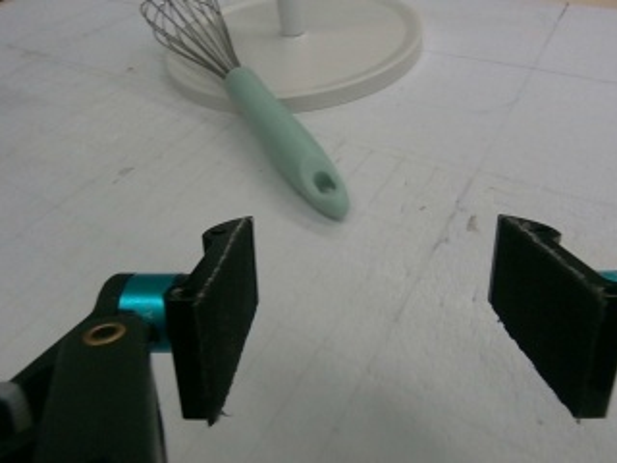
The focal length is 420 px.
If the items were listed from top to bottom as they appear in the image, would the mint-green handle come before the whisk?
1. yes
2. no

2.

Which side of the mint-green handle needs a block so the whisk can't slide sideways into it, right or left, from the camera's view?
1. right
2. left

2.

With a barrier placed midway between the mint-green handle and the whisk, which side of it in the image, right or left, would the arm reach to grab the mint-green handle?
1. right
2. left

1.

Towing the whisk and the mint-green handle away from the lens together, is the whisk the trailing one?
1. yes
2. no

2.

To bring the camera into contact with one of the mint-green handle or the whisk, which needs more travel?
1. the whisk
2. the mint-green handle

1.

